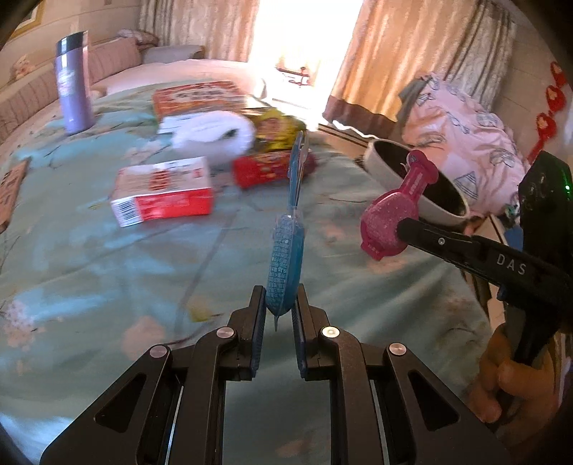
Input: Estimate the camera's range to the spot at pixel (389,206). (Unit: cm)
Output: ~15.6 cm
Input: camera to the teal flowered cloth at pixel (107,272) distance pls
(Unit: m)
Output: ~0.128 m
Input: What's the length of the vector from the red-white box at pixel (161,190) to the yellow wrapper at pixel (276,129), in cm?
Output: ~14.6 cm
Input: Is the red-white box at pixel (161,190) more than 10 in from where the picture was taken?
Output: no
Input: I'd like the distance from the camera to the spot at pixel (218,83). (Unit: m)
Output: ~0.351 m
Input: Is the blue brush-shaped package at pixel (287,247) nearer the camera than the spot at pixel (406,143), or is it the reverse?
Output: the blue brush-shaped package at pixel (287,247)
